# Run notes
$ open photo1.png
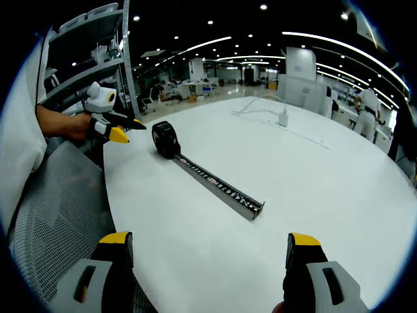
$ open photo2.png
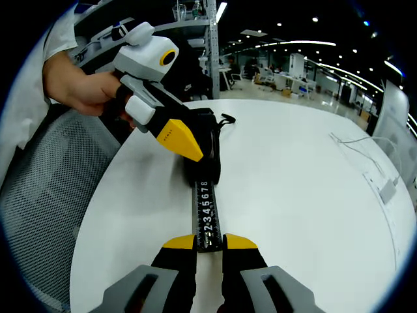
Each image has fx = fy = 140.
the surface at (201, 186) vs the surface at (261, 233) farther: surface at (201, 186)
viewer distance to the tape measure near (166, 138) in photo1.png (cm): 31.5
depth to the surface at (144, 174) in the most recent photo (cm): 20.9
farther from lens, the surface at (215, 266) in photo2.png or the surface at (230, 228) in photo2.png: surface at (230, 228) in photo2.png
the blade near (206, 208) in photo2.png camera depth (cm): 13.7
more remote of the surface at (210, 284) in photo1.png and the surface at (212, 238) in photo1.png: surface at (212, 238) in photo1.png
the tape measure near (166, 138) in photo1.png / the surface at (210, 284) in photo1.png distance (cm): 30.1
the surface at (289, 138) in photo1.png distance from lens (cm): 35.0
